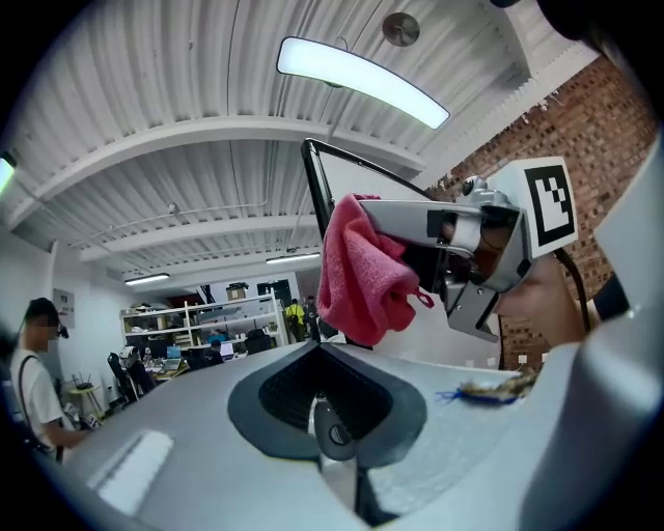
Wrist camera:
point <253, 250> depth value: 3.101 meters
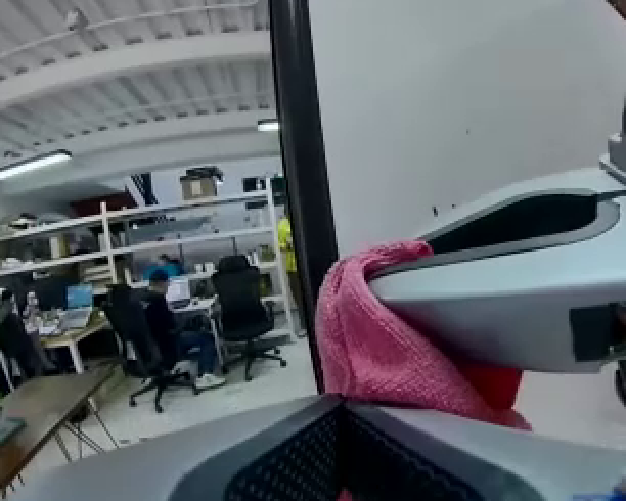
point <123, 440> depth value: 1.944 meters
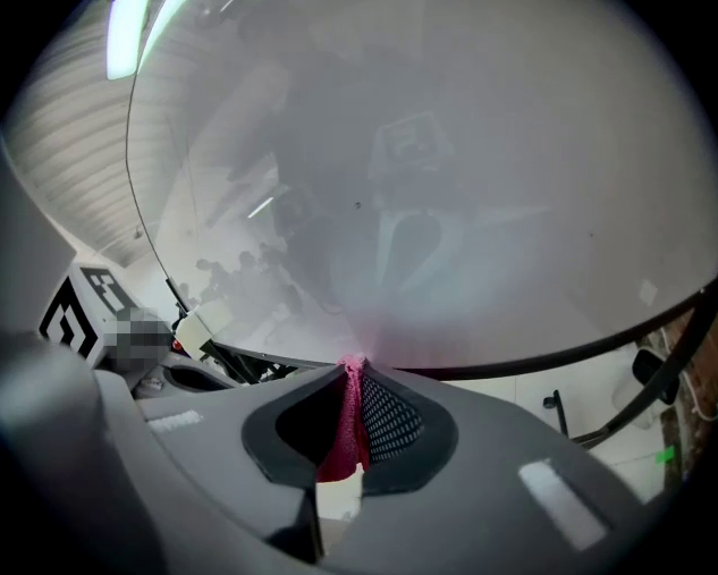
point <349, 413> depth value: 0.092 meters
